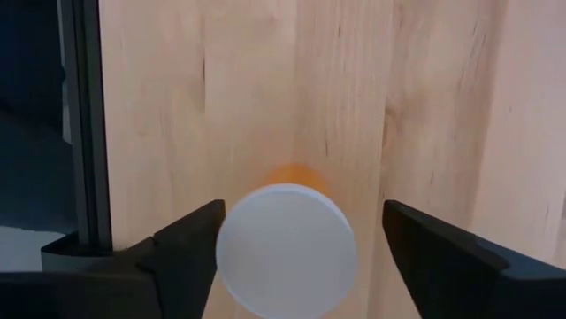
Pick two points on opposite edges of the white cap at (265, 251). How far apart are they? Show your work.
True size ≈ 4.0 cm
Edge pixels: (216, 251), (355, 251)
Apparent size = 355 - 216 = 139 px
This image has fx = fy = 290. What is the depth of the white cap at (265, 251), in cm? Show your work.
Distance = focal length · true size / apparent size = 290 · 4.0 / 139 = 8.3 cm
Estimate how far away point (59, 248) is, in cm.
15.5
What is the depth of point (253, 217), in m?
0.08
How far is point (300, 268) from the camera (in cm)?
8.1
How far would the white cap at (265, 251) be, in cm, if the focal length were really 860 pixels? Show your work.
Distance = focal length · true size / apparent size = 860 · 4.0 / 139 = 24.7 cm
